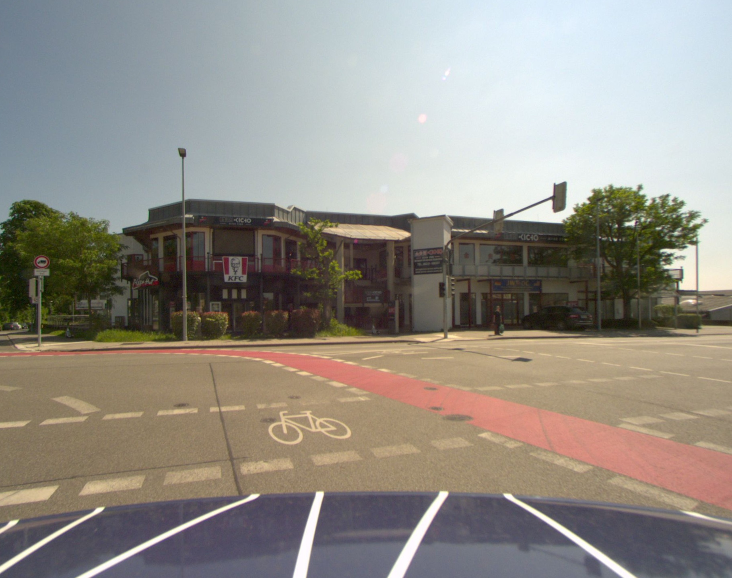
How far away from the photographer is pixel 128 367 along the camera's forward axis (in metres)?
9.33

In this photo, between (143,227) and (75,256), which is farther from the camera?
(143,227)

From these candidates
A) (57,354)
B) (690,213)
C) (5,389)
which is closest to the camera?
(5,389)

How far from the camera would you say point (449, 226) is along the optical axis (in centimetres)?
2682

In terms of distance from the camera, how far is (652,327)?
29.8 metres

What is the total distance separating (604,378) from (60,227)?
2555cm

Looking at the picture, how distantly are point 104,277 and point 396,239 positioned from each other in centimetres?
1855

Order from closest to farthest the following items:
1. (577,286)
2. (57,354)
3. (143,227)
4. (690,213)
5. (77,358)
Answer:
(77,358), (57,354), (143,227), (690,213), (577,286)

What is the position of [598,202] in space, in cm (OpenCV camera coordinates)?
(1762, -659, 3140)

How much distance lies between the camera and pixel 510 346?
15886mm

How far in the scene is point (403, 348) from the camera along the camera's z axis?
1523cm

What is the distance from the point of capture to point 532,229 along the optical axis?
109ft

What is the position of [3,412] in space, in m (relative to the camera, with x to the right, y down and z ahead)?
(-5.76, 1.95, 5.02)

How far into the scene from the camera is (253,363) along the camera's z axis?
1043 cm

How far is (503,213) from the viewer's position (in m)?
17.3

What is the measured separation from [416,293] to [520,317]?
37.7 feet

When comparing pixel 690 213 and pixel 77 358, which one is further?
pixel 690 213

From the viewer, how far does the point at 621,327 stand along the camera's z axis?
31013mm

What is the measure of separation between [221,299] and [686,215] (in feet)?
107

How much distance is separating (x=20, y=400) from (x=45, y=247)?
20625 mm

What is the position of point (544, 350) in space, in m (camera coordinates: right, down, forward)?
(6.18, 2.22, 13.76)

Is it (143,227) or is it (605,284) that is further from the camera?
(605,284)

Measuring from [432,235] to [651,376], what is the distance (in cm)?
1751
